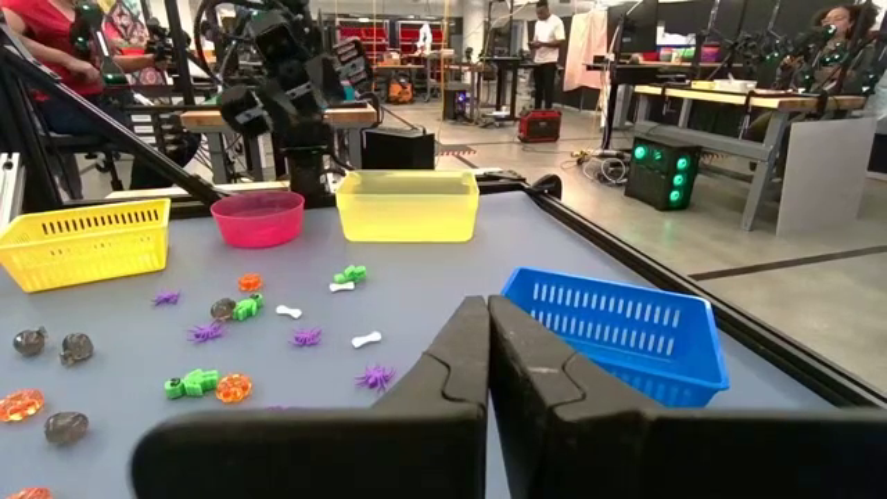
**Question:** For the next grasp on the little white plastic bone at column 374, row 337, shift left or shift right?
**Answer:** Left

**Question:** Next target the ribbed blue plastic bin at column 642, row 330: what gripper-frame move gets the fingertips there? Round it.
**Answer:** 15 cm right, 13 cm down, 22 cm forward

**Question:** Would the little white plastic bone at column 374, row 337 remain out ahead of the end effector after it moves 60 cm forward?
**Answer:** No

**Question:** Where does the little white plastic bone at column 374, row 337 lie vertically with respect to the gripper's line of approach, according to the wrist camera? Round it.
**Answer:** 15 cm down

